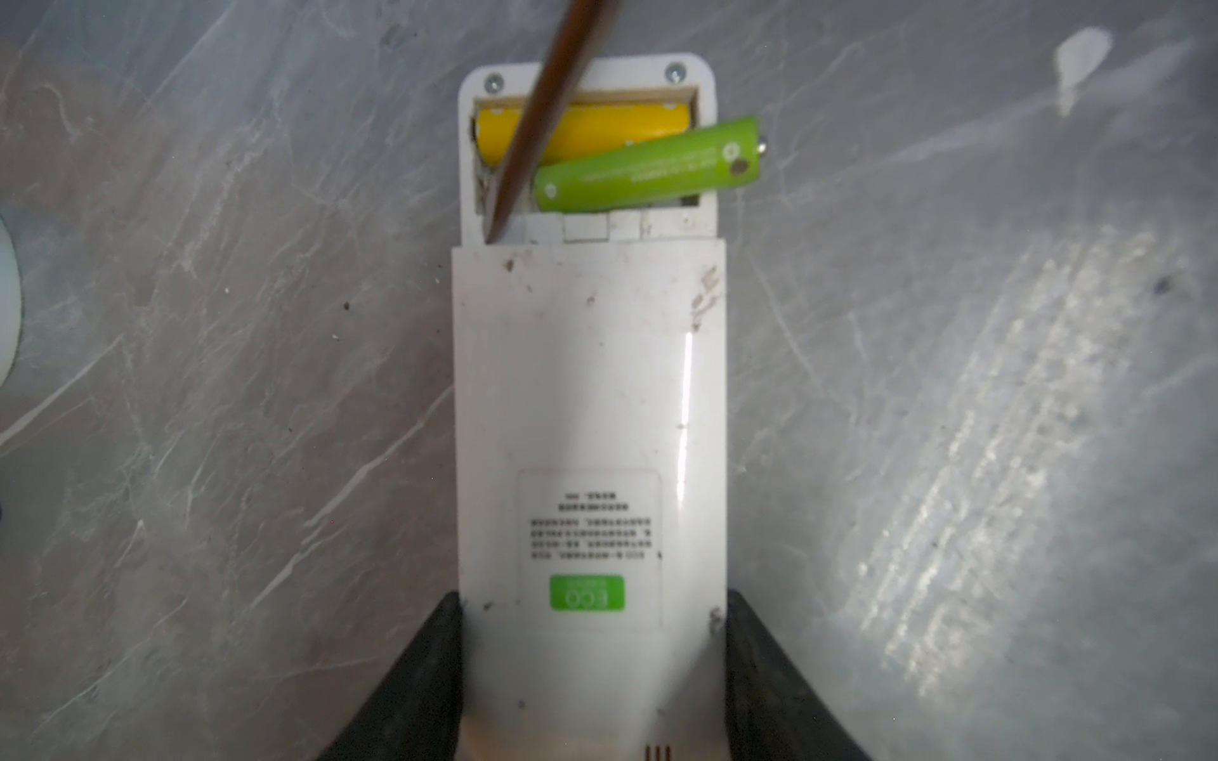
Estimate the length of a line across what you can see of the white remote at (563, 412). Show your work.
Real span ~ 5.3 cm
Opposite edges: (455, 413), (725, 411)
Span in the image = sqrt((725 - 455)**2 + (413 - 411)**2) = 270 px
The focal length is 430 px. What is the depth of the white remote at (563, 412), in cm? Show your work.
Distance = focal length * real span / span in the image = 430 * 5.3 / 270 = 8.4 cm
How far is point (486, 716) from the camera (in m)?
0.087
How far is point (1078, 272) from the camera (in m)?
0.076
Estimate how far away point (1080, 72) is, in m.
0.075
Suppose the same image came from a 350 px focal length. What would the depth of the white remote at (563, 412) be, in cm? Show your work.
Distance = focal length * real span / span in the image = 350 * 5.3 / 270 = 6.9 cm
